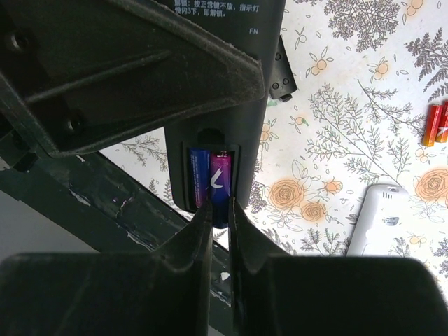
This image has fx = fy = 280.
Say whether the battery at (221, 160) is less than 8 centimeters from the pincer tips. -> yes
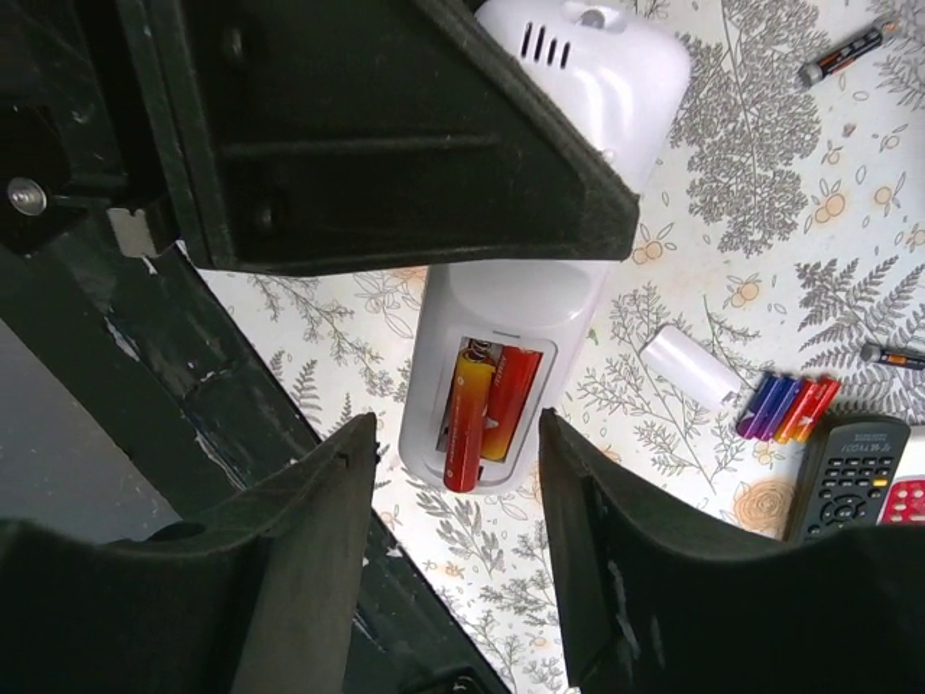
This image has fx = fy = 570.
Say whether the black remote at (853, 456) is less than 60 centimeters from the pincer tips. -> yes
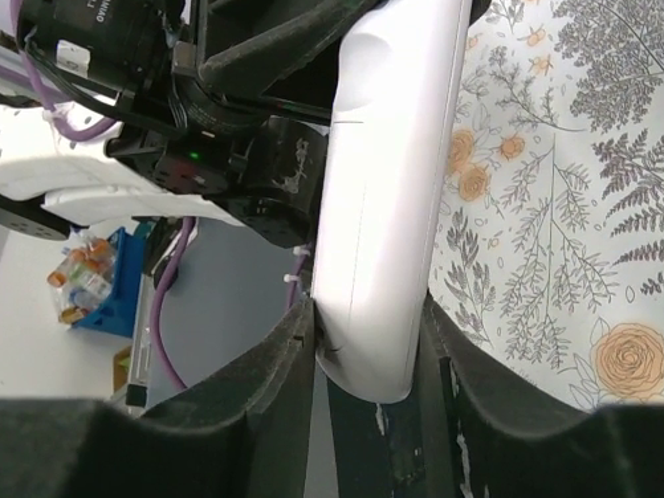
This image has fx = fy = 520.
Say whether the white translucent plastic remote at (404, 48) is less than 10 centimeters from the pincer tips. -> yes
